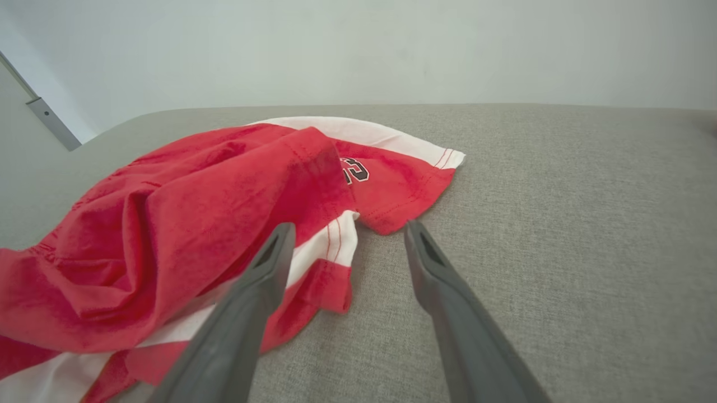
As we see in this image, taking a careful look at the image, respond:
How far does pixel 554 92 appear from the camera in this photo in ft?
1.393

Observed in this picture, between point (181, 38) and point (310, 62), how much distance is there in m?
0.311

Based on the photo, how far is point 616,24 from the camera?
1.144ft

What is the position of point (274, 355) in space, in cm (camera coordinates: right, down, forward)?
(-4.3, 6.9, 14.0)

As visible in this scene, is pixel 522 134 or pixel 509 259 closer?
pixel 509 259

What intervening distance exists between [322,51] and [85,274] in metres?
0.503

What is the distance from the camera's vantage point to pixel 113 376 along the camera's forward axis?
14.0 centimetres

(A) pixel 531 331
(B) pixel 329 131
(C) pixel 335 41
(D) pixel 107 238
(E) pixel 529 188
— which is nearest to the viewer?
(A) pixel 531 331

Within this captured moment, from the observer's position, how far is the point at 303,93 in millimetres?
572

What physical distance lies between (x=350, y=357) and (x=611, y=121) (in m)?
0.314

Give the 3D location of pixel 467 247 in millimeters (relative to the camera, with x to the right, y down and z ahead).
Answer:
(66, 15, 167)

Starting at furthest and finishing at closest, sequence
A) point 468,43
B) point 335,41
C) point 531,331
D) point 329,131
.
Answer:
point 335,41 → point 468,43 → point 329,131 → point 531,331

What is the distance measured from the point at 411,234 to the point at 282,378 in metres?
0.096

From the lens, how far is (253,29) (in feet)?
1.703

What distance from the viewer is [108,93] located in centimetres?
78.1

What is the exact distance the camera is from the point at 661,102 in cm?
38.1

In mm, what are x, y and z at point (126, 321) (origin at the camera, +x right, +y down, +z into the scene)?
(-114, 49, 131)

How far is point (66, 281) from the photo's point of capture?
0.136 m

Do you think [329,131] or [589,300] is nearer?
[589,300]

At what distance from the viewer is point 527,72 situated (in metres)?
0.421

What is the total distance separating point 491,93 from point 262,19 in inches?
17.01

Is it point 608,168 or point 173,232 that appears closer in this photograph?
point 173,232

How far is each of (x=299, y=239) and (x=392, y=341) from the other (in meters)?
0.070
